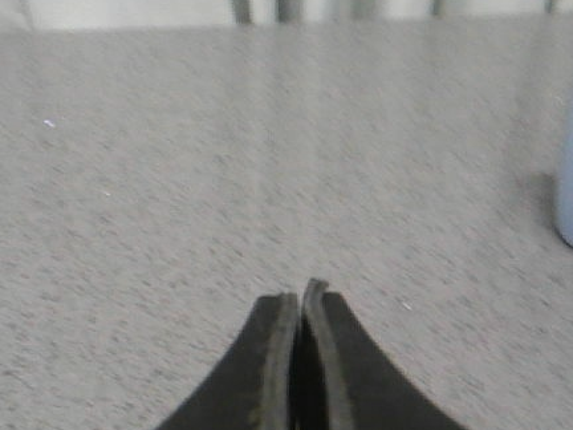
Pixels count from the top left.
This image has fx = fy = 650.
What's the depth to the spot at pixel (458, 37)? Round it. 26 inches
Which one's further back, the spot at pixel (328, 214) or the spot at pixel (236, 110)? the spot at pixel (236, 110)
camera to the spot at pixel (348, 120) distance pls
Round it. 20 inches
Give me the depth of the spot at pixel (271, 201). Round it. 17 inches
Tell me the distance from the camera to the spot at pixel (349, 205). Round it. 17 inches
please estimate depth for the spot at pixel (77, 195)
Round it. 16 inches
